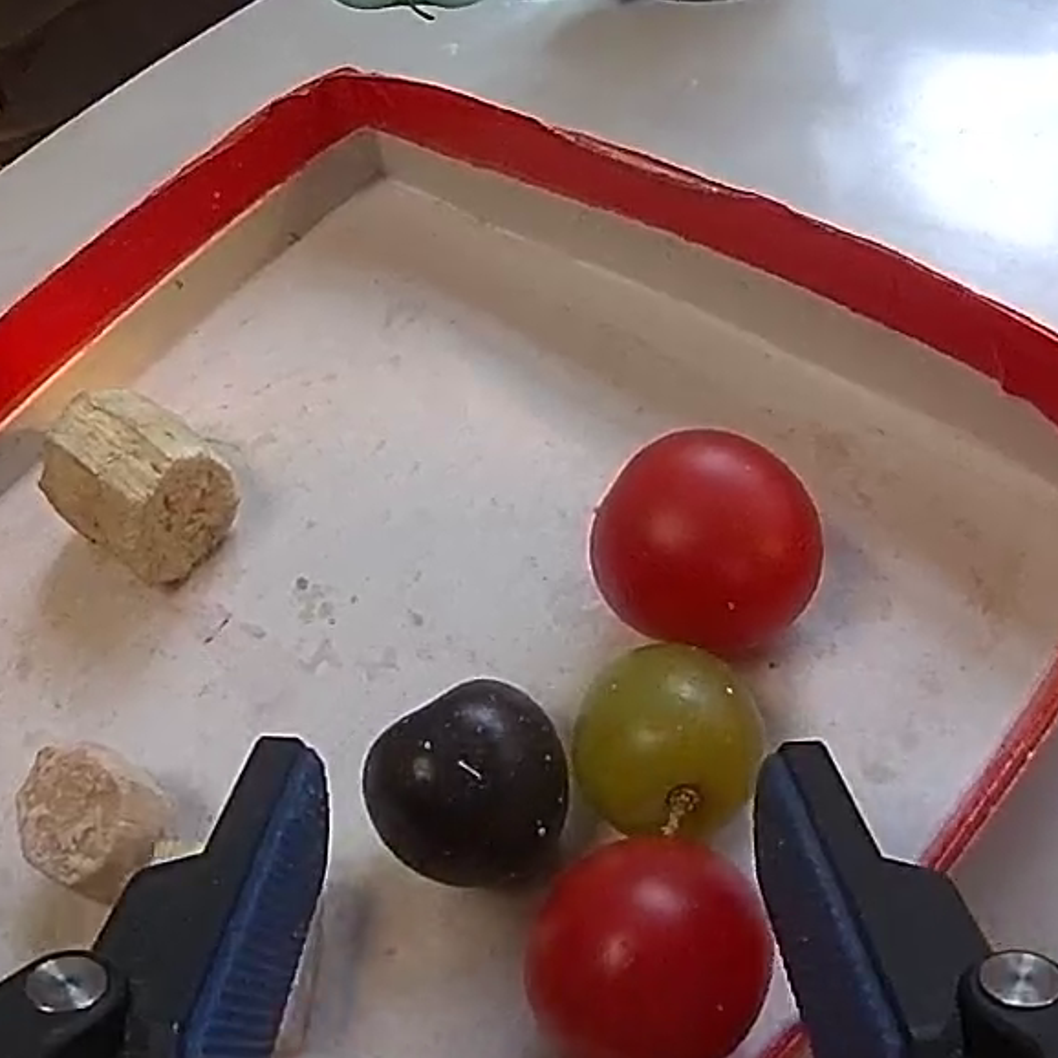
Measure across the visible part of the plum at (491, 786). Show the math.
Real size ≈ 2.8 cm
Opposite edges: (386, 847), (564, 745)
Size in the image = sqrt((564 - 386)^2 + (847 - 745)^2) = 205 px
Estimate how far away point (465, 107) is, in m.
0.226
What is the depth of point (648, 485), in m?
0.156
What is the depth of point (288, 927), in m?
0.100
